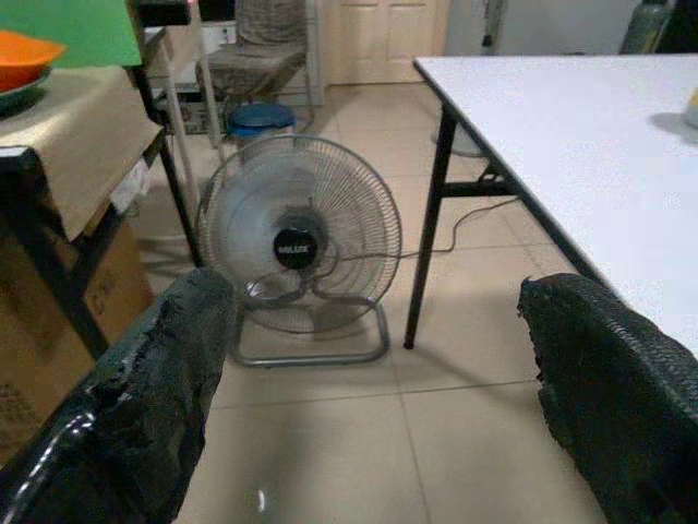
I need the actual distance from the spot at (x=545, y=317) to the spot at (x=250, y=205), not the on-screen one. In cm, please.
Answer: about 87.3 centimeters
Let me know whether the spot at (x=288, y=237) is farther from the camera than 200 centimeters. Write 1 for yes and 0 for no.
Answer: 0
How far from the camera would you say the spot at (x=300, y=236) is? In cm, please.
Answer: about 88.9 centimeters
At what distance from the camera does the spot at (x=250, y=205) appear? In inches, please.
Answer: about 36.2 inches
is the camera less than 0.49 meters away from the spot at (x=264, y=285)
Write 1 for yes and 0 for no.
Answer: 0
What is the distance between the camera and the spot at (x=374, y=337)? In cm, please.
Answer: about 113.4 centimeters
